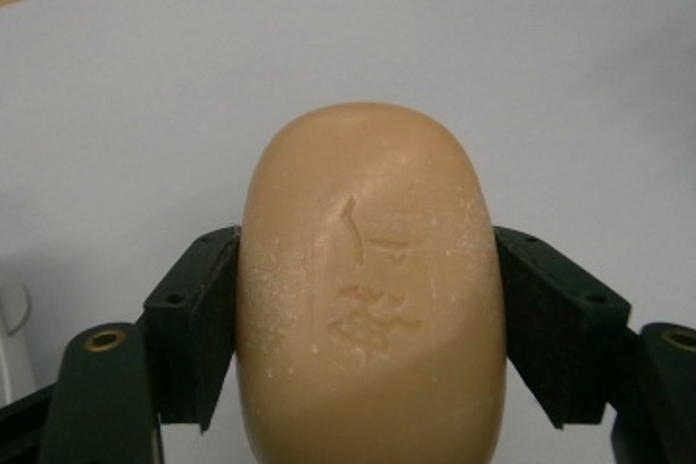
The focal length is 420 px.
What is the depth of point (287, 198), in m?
0.082
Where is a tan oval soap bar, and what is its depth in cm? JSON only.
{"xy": [372, 354], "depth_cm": 7.0}
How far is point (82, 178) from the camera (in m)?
0.220
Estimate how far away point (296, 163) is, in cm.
8.4
